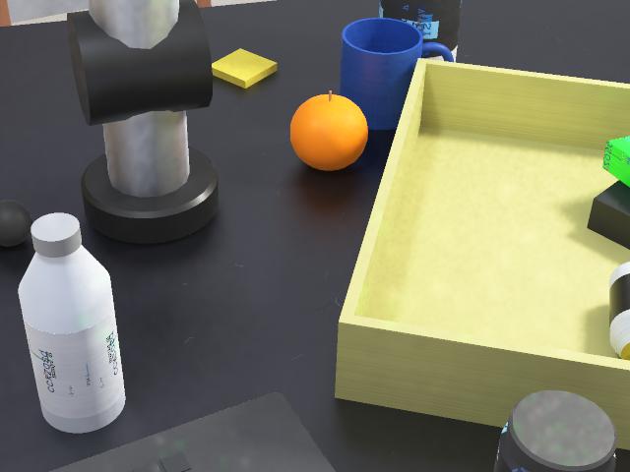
1. Work out how far the ball seen at (x=14, y=222) is from the camera's viewpoint. Use cm. No need to be exact. Say it as you would aloud.
eighty-six centimetres
2. Between the mug seen at (x=382, y=72) and the surface at (x=399, y=24), how far is it, in cm? No need to be exact. Say it as you would aloud.
eight centimetres
3. What's the depth to the bottle seen at (x=71, y=328), in cm? No need to be exact. Say it as you would aloud.
sixty-six centimetres
4. Find the distance between the tile seen at (x=243, y=68) and the camera. Use cm. No need to be exact. Say it as you would aloud.
one hundred thirteen centimetres
5. Which is nearer to us in this shot, the surface at (x=507, y=321) or the mug seen at (x=382, y=72)?
the surface at (x=507, y=321)
6. how far the surface at (x=187, y=10) from the ball seen at (x=14, y=222)
Use cm. No need to be exact. Say it as you would aloud.
twenty-three centimetres
7. What is the range offset of the surface at (x=399, y=24) behind the surface at (x=187, y=10), in cm? No need to be exact. Say it as you would aloud.
twenty-four centimetres
